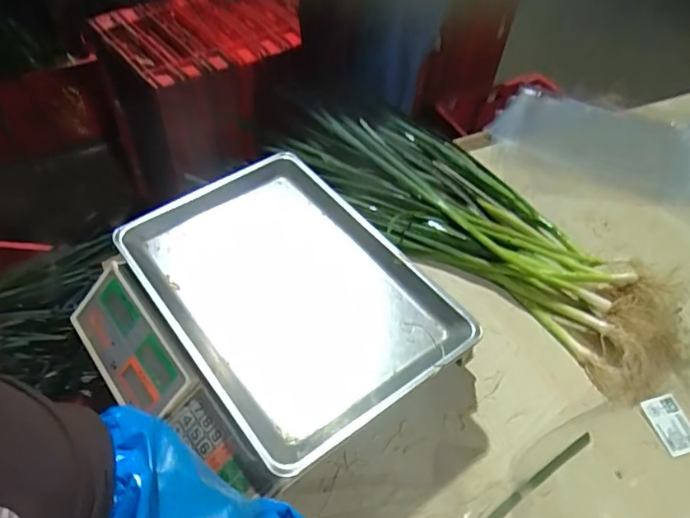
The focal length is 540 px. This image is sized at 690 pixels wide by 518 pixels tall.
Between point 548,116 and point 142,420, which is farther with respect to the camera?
point 548,116

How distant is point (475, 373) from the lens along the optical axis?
0.611m

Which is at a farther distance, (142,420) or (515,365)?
(515,365)

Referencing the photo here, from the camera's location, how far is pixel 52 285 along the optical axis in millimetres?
1142

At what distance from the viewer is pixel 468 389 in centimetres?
60.1

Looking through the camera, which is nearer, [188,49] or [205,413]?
[205,413]

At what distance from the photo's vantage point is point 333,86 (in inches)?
44.71

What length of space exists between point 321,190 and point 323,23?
0.632 metres

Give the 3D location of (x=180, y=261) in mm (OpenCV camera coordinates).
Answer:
(-191, 3, 617)

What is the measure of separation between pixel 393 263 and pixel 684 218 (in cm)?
47.6

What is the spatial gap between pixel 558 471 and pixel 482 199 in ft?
1.250

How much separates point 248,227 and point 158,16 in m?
1.001

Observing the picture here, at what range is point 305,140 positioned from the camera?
84.4cm

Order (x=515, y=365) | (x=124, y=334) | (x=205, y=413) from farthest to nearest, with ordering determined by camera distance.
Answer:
1. (x=515, y=365)
2. (x=124, y=334)
3. (x=205, y=413)

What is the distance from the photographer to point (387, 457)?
1.803ft

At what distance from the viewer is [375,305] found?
685 millimetres

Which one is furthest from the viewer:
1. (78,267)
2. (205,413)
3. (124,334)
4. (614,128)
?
(78,267)

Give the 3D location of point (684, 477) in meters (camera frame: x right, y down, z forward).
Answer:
(0.336, 0.217, 0.556)

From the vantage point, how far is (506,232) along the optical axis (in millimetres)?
713

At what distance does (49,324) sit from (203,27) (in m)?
0.814

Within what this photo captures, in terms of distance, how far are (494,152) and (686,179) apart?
272mm

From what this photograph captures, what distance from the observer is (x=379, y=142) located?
826 millimetres

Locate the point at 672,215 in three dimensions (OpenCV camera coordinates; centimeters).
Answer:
(45.7, -5.9, 80.7)
